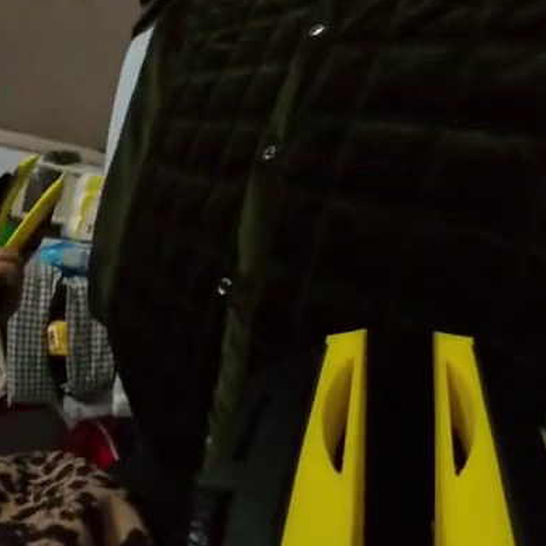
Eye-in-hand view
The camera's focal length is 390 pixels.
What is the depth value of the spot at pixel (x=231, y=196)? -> 28.5 centimeters
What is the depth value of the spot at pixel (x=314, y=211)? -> 22.4 centimeters
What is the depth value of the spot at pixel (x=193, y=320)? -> 30.4 centimeters
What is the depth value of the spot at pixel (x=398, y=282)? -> 17.8 centimeters
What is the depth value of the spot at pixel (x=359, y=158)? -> 20.6 centimeters
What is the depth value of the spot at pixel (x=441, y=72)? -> 17.7 centimeters
